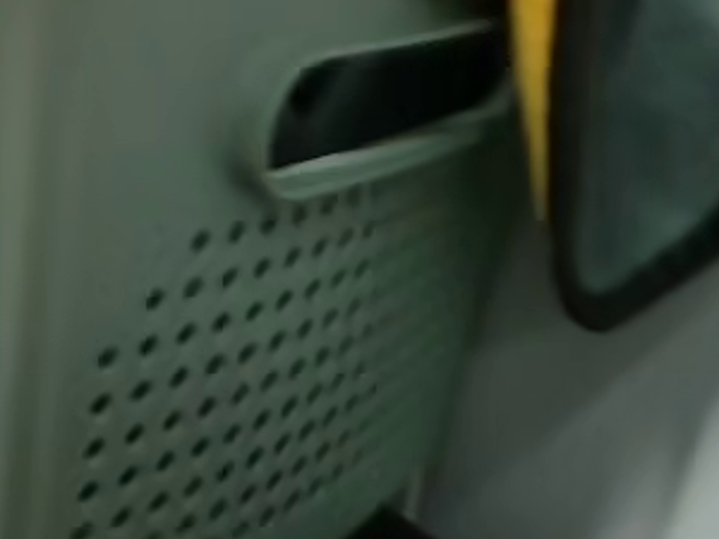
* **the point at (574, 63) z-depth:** 31 cm
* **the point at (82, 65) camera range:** 24 cm
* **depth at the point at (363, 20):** 28 cm
